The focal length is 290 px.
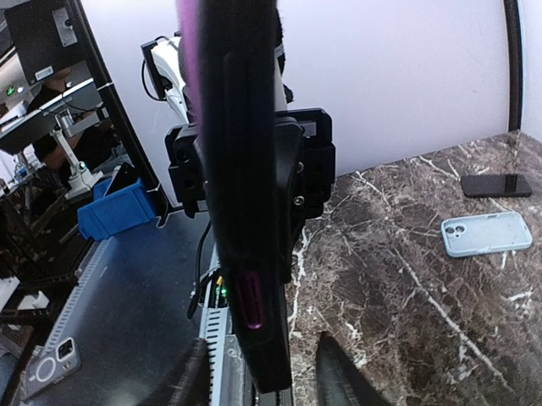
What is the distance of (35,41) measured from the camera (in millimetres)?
506

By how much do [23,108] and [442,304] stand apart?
4541 mm

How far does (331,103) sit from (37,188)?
3.953 meters

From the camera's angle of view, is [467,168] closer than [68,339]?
No

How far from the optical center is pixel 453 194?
46.8 cm

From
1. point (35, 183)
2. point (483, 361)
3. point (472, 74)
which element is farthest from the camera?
point (35, 183)

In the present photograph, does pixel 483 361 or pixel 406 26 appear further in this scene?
pixel 406 26

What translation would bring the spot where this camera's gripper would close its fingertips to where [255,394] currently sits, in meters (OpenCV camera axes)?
(-0.010, 0.176, 0.202)

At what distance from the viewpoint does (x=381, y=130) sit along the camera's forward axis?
632 millimetres

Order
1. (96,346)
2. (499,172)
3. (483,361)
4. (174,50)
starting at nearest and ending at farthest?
(483,361)
(174,50)
(96,346)
(499,172)

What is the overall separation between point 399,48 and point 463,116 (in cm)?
26.0

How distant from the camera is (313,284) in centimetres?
41.3

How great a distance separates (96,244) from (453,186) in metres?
0.879

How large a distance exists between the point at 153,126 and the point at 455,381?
0.713 m

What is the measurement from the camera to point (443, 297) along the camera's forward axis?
1.041ft

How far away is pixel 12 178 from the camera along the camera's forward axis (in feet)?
8.110

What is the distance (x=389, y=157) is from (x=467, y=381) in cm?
55.0

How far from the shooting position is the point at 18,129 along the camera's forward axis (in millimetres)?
580

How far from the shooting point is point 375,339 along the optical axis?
1.011 feet

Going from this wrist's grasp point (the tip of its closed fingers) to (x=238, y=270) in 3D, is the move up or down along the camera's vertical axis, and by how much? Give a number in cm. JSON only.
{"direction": "up", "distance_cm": 3.9}

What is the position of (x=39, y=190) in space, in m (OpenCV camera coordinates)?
(-2.956, -0.172, 3.050)

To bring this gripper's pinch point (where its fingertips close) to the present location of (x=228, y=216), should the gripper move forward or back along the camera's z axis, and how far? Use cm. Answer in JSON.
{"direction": "back", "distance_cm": 4.2}

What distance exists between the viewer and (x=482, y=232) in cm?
36.7

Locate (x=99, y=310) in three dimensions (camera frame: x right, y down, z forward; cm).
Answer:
(-32.3, 21.2, 48.5)

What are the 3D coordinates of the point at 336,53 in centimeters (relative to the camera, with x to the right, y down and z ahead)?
(15.5, -31.7, 54.4)

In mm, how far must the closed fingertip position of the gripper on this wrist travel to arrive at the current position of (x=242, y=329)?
35
